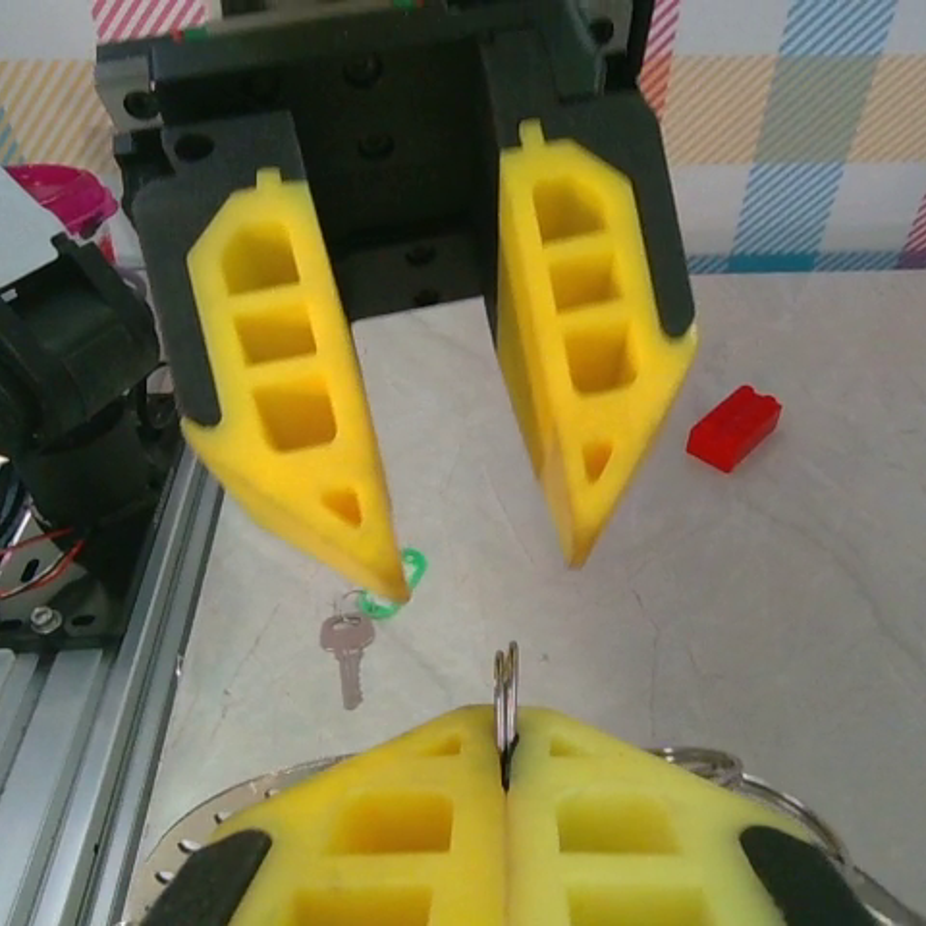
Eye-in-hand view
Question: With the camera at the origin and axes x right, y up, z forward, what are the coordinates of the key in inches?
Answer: -2.8, -3.6, 14.5

